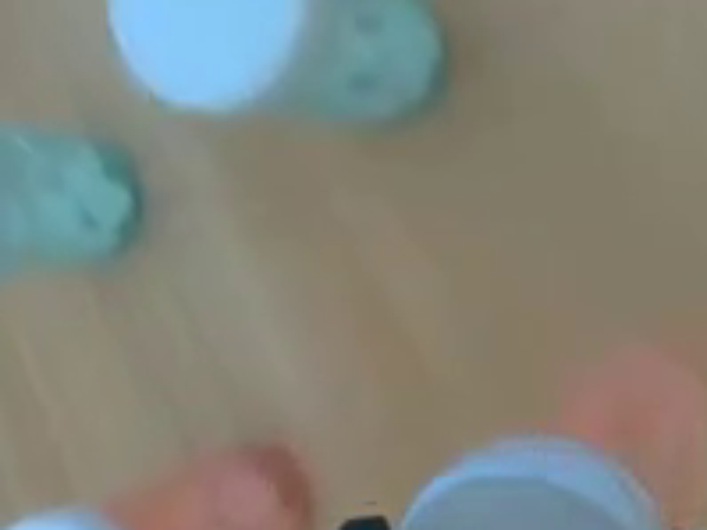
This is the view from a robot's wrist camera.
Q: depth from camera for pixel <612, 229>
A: 18.5cm
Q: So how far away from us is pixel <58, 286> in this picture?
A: 22.4cm
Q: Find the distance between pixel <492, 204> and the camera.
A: 19.3cm
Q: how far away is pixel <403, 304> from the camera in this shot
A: 19.9cm
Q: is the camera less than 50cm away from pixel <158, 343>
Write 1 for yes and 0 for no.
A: 1
